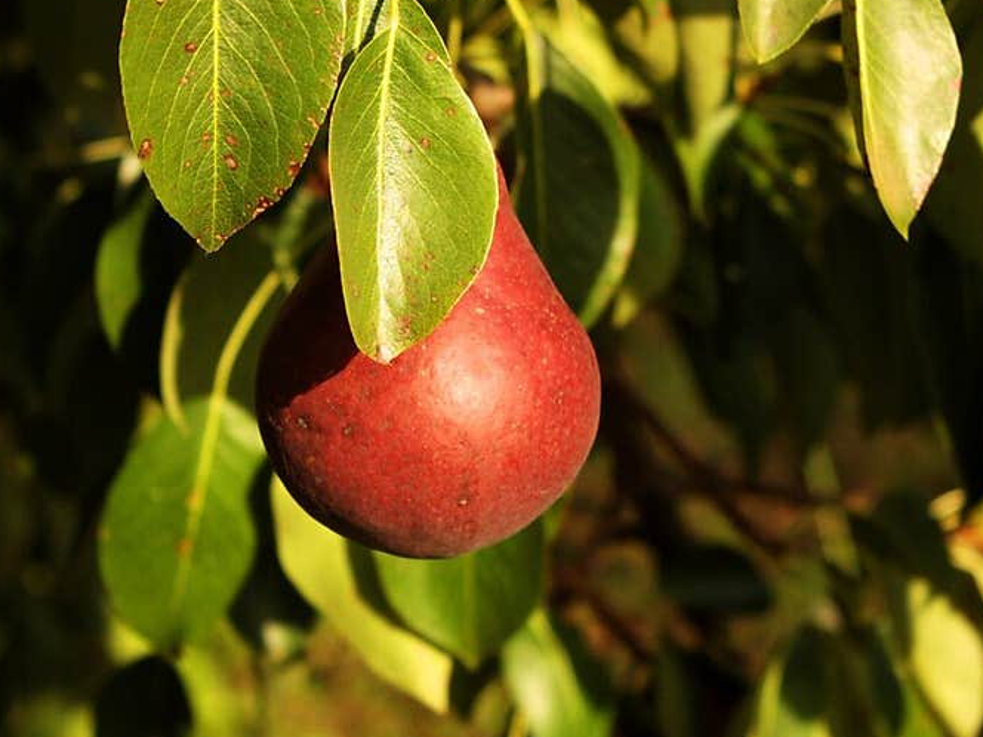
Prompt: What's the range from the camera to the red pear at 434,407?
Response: 54.2 centimeters.

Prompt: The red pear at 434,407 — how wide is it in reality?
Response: 6.5 centimeters.

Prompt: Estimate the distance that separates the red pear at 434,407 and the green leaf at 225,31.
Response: 8.1 centimeters.

